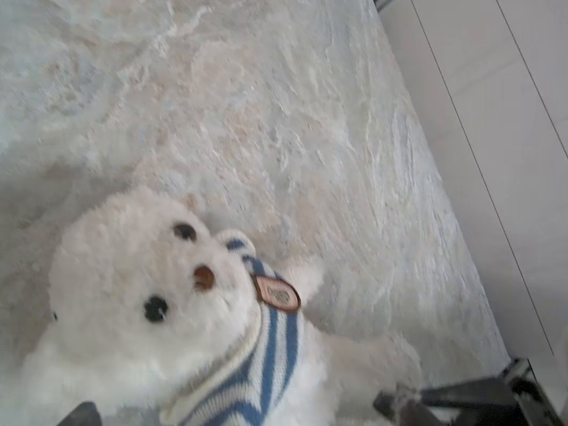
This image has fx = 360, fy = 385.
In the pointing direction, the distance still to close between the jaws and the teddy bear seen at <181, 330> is 80 mm.
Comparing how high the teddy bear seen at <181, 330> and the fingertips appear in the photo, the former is higher.
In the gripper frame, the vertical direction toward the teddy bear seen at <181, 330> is down.
